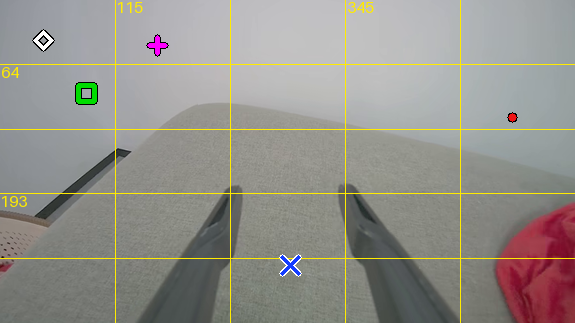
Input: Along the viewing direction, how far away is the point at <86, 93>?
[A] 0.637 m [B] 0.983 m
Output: [A] 0.637 m
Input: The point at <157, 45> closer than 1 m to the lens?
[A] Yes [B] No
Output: [A] Yes
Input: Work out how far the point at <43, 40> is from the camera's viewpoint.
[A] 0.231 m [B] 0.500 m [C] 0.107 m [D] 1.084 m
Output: [B] 0.500 m
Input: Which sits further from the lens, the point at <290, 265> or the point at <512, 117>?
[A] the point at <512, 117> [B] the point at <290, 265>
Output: [A] the point at <512, 117>
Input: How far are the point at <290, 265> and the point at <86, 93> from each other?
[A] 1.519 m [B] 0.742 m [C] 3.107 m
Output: [B] 0.742 m
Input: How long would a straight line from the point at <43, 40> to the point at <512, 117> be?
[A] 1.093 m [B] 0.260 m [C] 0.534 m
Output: [A] 1.093 m
